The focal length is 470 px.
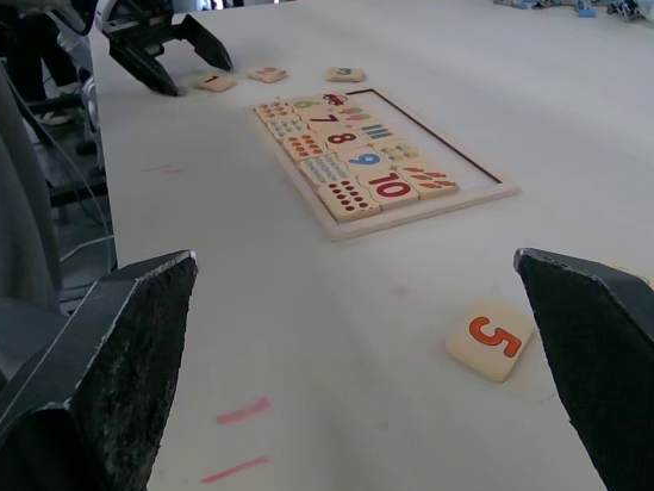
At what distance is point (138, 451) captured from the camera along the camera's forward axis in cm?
6.8

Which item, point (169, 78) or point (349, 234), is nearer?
point (349, 234)

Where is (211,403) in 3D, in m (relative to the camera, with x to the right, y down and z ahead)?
(-0.045, 0.060, 0.177)

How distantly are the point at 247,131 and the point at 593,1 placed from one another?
0.67 meters

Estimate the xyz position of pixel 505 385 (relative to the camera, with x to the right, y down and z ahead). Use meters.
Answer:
(0.070, 0.055, 0.186)

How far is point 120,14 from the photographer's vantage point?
0.41m

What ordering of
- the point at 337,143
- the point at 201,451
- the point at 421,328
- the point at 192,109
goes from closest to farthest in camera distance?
the point at 201,451, the point at 421,328, the point at 337,143, the point at 192,109

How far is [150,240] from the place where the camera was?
25.8cm

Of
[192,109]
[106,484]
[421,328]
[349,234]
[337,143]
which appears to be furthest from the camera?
[192,109]

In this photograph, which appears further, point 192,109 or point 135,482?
point 192,109

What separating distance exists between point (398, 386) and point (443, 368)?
0.070 feet

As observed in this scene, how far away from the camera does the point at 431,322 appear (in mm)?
211

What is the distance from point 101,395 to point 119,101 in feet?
1.42

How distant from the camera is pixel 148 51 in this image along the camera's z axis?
434 millimetres

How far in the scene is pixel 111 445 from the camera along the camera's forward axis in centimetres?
6.1

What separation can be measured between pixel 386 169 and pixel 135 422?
10.36 inches

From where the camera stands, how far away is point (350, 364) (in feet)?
0.63

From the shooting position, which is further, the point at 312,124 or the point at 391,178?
the point at 312,124

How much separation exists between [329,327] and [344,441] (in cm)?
5.4

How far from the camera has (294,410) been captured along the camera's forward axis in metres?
0.18

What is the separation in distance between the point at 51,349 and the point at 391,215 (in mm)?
227

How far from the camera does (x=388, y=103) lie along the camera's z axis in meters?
0.41

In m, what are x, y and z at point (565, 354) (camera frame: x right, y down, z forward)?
(0.044, 0.020, 0.087)
